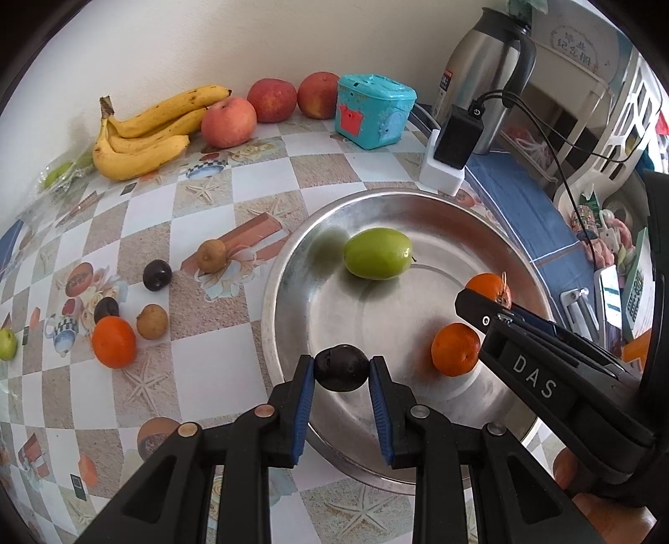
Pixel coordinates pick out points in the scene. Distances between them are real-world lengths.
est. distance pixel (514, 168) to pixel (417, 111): 204 millimetres
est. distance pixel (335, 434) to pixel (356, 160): 277 millimetres
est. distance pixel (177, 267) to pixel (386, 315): 179 millimetres
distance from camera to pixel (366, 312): 190 millimetres
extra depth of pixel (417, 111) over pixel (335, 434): 229 millimetres
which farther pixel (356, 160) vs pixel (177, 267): pixel (356, 160)
